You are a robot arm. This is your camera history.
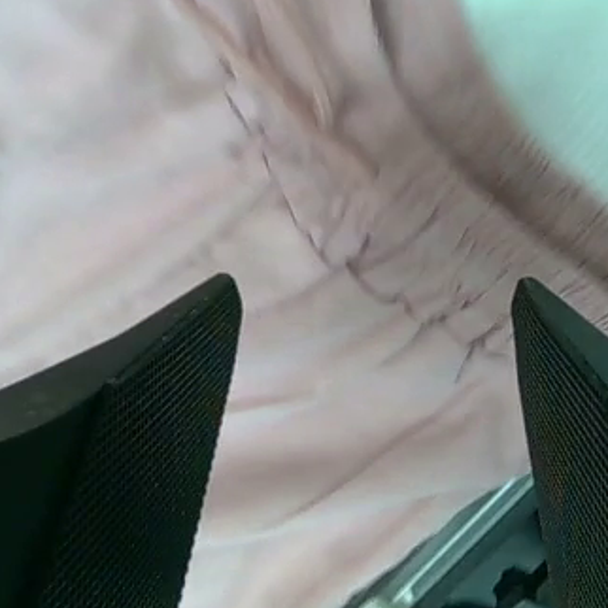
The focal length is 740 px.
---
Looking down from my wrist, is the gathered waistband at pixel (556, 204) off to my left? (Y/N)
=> N
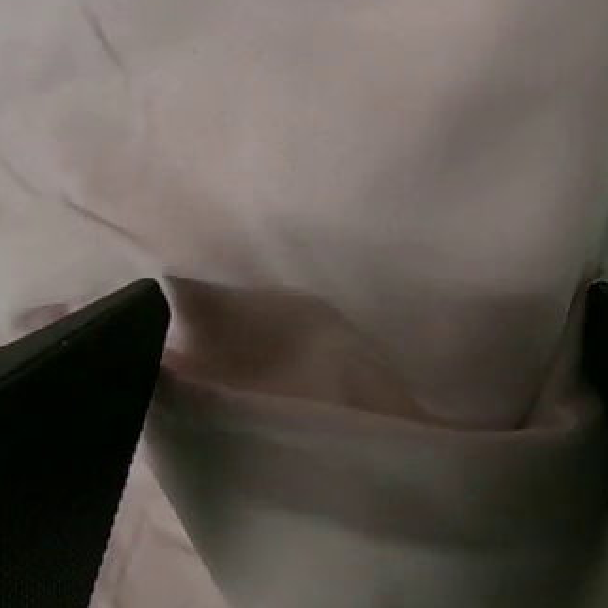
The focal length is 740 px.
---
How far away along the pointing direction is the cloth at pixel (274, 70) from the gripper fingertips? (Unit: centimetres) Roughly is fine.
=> 4 centimeters
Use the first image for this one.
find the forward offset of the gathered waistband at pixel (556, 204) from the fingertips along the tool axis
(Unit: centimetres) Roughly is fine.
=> 9 centimeters
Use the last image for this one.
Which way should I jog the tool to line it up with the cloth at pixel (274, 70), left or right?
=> left
